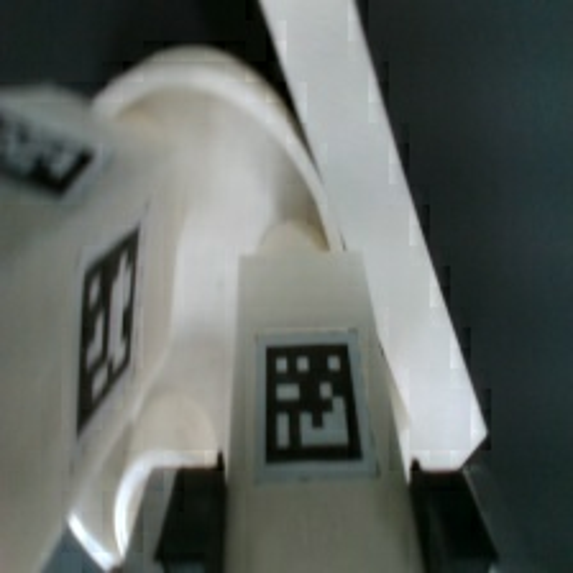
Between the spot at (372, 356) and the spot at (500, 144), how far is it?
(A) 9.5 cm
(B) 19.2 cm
A
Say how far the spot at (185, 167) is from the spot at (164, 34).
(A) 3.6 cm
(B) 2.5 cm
B
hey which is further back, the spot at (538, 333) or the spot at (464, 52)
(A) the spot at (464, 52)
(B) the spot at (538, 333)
B
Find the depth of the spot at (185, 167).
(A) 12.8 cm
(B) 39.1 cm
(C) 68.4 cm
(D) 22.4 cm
A
